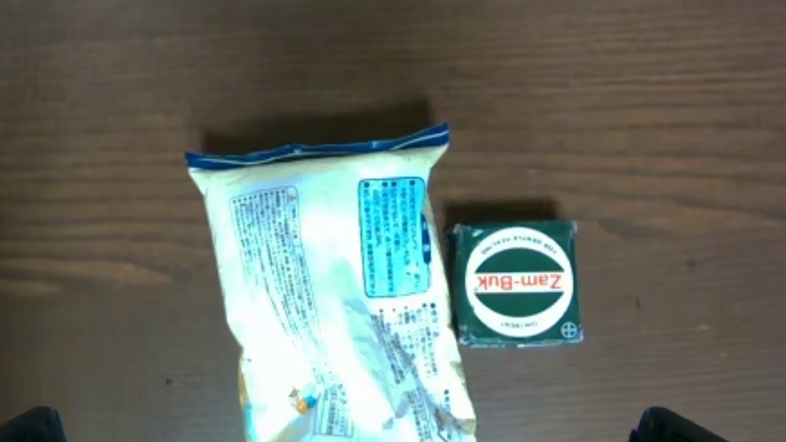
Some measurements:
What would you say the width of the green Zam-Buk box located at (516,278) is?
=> About 6.3 cm.
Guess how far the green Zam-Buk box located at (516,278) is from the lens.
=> About 29.8 cm.
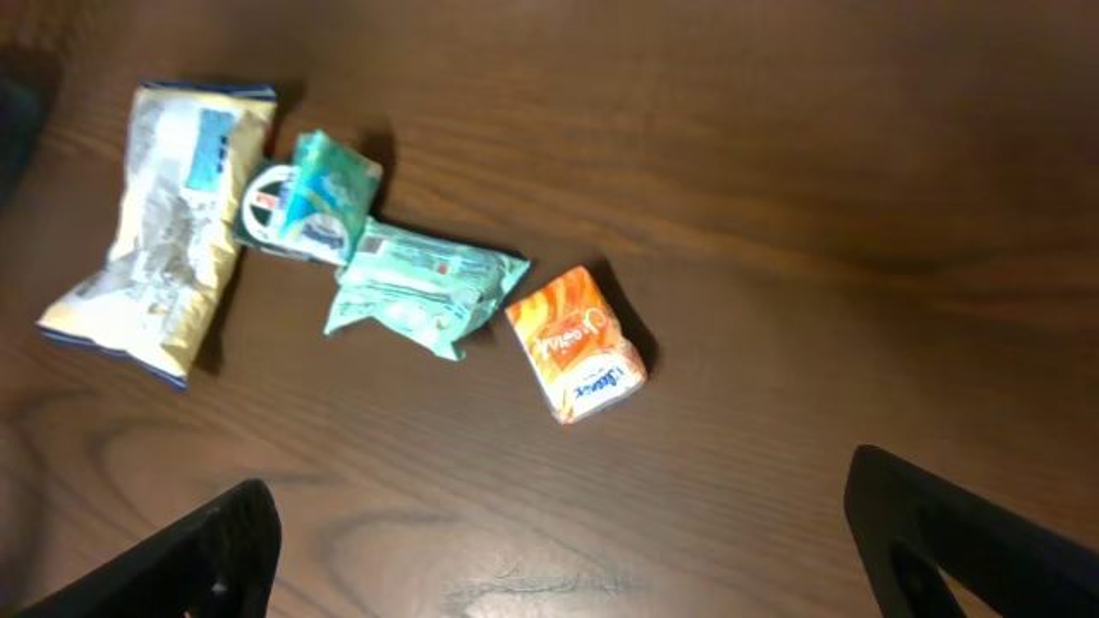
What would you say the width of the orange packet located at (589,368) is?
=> About 5.2 cm.
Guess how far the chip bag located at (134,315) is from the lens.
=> About 36.5 cm.
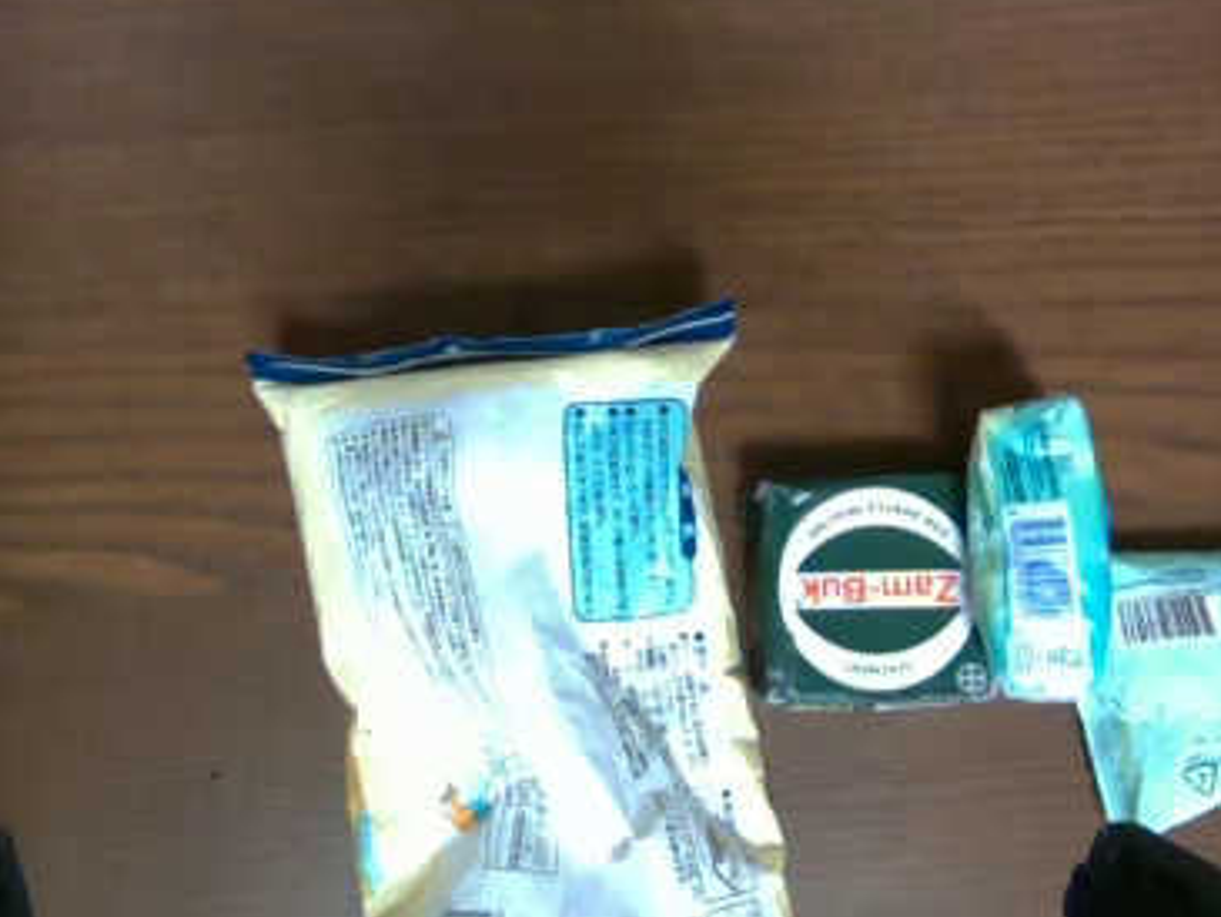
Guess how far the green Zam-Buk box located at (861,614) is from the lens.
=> About 29.6 cm.
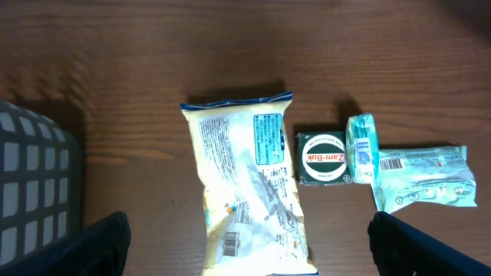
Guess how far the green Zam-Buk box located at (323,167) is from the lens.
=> About 29.6 cm.
